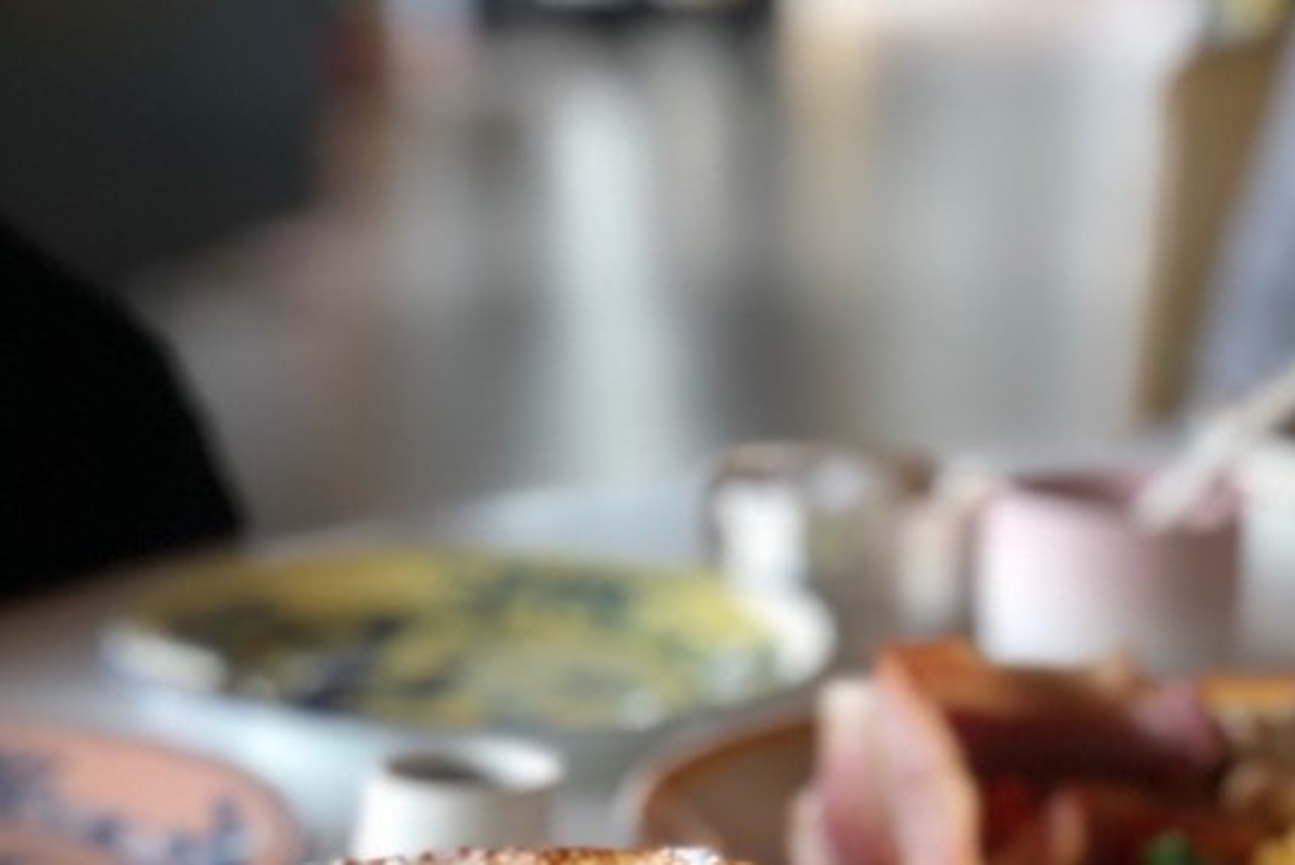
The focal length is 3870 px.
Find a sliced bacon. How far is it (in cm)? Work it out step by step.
Pixel: (1001, 791)
Edge pixels: (790, 815), (1224, 767)
Size in the image = √((1224 - 790)² + (815 - 767)²) = 437 px
Physical size ≈ 8.8 cm
Depth = focal length × physical size / size in the image = 3870 × 8.8 / 437 = 77.9 cm
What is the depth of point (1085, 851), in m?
0.761
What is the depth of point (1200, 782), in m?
0.807
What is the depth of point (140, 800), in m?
0.872
